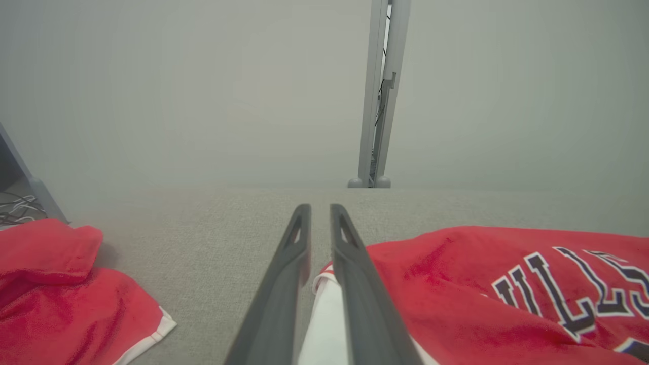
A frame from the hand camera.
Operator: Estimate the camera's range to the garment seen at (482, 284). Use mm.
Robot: approx. 174mm
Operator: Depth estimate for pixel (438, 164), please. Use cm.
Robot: approx. 65.1cm
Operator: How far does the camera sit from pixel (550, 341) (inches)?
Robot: approx. 5.8in
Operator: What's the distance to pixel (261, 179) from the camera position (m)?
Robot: approx. 0.680m
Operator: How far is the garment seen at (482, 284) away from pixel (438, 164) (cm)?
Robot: approx. 52.8cm
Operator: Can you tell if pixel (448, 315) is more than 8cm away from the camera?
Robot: yes
